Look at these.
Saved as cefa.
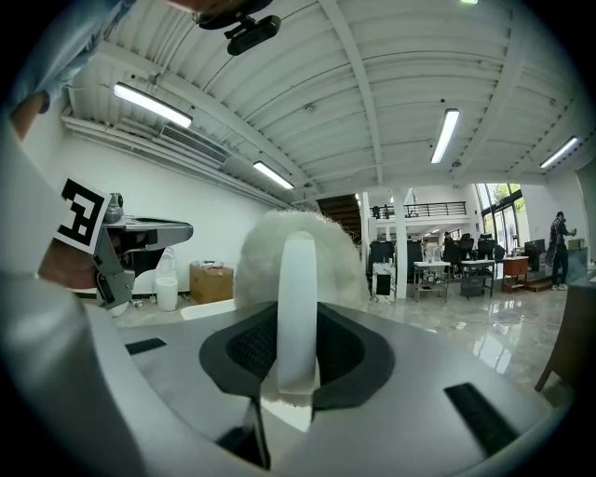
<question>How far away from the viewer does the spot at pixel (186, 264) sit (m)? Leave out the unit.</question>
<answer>2.39</answer>
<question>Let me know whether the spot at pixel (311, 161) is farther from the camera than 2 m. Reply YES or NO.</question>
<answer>YES</answer>
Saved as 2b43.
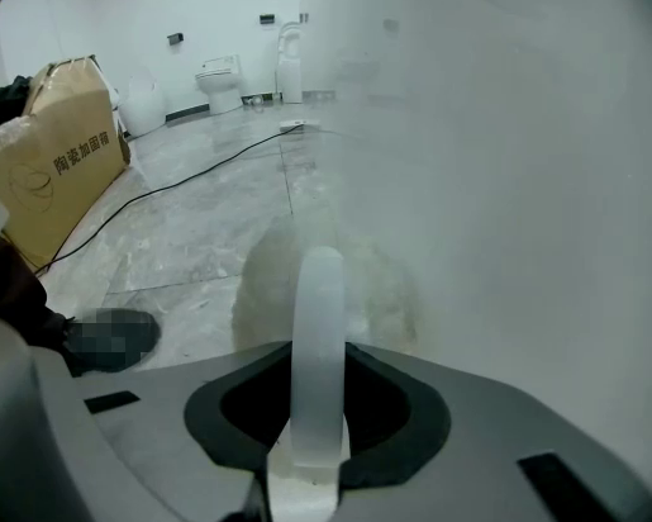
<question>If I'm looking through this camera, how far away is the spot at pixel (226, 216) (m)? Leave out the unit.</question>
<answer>0.40</answer>
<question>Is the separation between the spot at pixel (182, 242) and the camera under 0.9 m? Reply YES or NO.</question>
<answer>YES</answer>
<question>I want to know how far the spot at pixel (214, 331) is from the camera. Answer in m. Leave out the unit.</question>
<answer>0.24</answer>
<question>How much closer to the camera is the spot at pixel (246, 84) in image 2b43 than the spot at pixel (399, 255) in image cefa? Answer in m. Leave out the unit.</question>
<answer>0.95</answer>
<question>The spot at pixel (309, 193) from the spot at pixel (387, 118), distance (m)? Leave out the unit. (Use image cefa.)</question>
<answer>2.98</answer>
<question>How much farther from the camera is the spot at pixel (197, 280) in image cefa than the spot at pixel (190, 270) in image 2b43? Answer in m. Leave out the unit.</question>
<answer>1.88</answer>
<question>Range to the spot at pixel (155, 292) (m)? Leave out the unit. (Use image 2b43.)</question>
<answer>0.27</answer>
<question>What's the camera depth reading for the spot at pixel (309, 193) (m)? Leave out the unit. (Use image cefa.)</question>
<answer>4.28</answer>
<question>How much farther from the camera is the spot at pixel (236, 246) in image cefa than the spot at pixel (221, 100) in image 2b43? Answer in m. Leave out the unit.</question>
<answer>1.97</answer>
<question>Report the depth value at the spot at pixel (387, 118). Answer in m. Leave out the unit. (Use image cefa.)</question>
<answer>1.48</answer>
